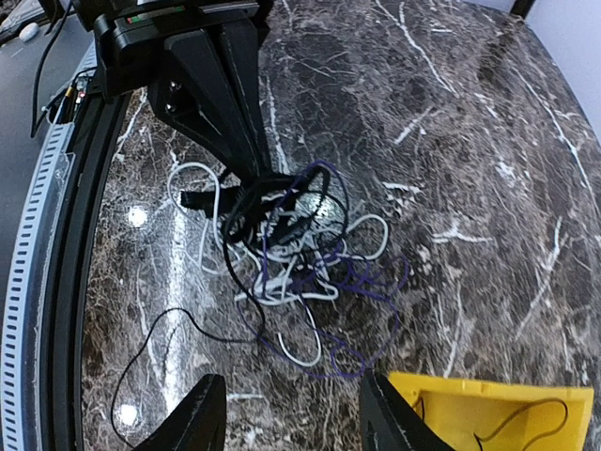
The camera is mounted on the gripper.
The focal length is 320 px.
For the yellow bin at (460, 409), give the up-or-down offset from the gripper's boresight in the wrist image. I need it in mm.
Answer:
159 down
